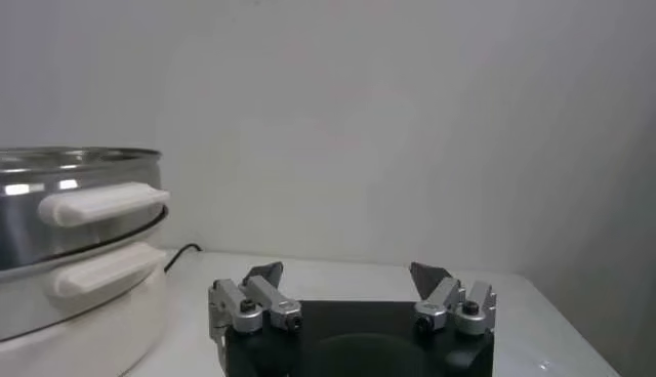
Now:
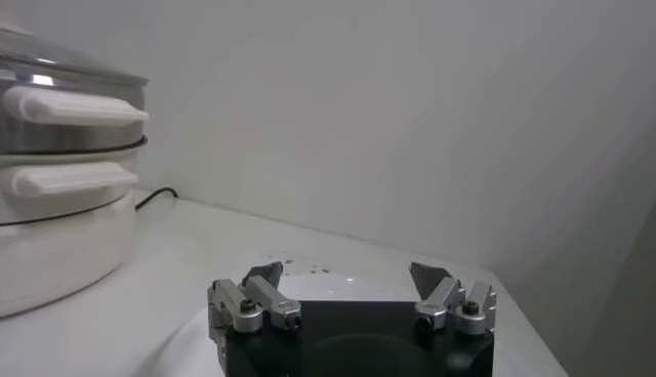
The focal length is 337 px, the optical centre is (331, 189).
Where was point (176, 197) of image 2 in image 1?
[200, 251]
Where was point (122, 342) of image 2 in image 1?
out of view
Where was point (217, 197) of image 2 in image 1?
[239, 244]
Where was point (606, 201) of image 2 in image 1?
[627, 187]
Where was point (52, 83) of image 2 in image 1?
[77, 184]
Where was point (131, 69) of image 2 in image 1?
[139, 136]
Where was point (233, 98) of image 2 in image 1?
[239, 148]
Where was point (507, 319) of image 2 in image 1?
[550, 327]
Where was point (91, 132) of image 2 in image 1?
[117, 220]
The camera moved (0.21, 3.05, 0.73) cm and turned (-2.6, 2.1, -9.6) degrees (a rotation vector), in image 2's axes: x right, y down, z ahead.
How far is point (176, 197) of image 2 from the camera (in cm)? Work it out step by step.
In image 1: (200, 251)
Lens distortion: small
With the camera's turn undone = (200, 251) rotated by (2.6, -2.1, 9.6) degrees = (179, 212)
Shift in y = 212 − 197 = 15 px
Pixels from centre = 212 − 189 = 23 px
Depth = (focal length × move down − pixels from centre × move ahead) ÷ shift = (337 × 3.05 − 23 × 0.73) ÷ 15 = (1027.85 − 16.79) ÷ 15 = 1011.06 ÷ 15 = 67.4 cm
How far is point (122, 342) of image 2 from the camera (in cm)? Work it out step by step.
In image 1: out of view, so can't triangulate
Estimated depth ≈ 29.3 cm
